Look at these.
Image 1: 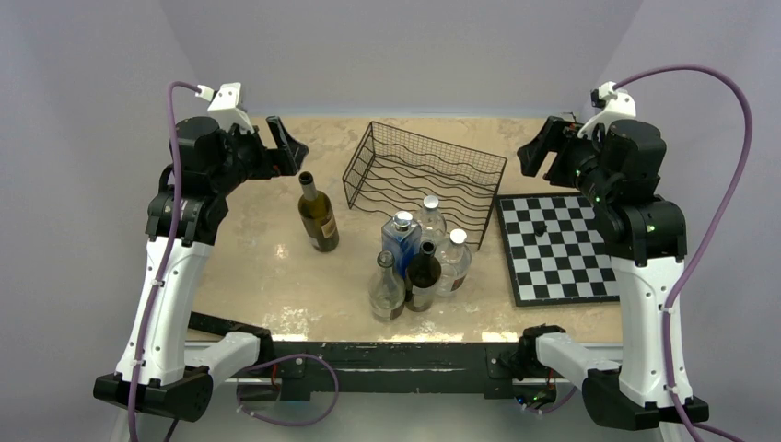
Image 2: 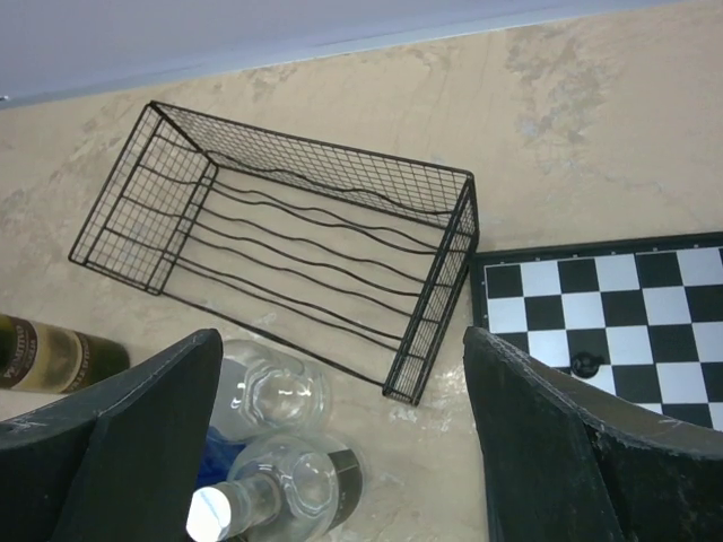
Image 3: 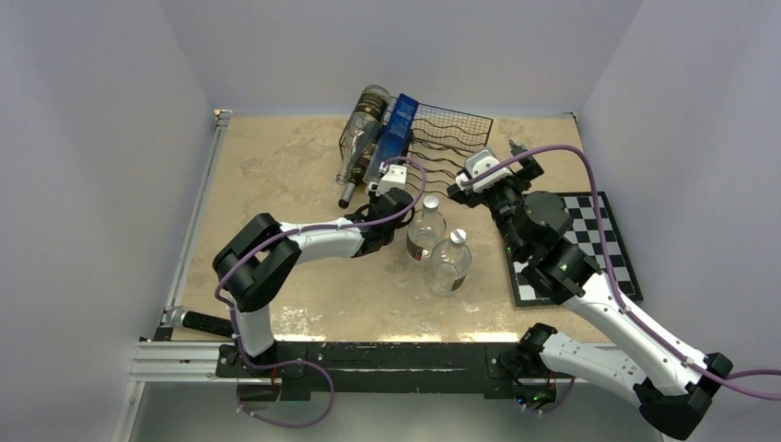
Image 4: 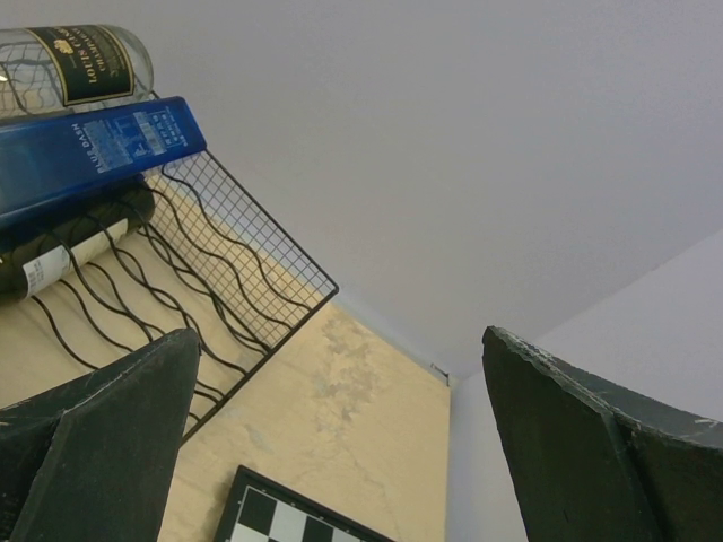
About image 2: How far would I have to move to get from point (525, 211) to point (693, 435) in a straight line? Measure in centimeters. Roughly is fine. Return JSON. {"value_cm": 50}
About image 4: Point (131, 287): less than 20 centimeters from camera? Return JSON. {"value": false}
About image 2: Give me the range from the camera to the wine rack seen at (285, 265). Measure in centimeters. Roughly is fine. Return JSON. {"value_cm": 60}
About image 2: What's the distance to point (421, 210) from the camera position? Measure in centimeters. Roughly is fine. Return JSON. {"value_cm": 58}
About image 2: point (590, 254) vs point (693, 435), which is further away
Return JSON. {"value": "point (590, 254)"}
